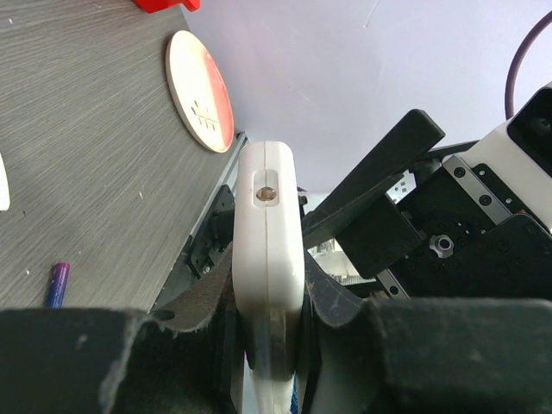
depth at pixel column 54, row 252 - 279 mm.
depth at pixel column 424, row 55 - 637 mm.
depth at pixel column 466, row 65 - 636 mm.
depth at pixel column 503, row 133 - 176 mm.
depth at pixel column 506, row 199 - 177 mm.
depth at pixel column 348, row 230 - 227 mm.
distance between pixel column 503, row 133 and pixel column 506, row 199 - 35 mm.
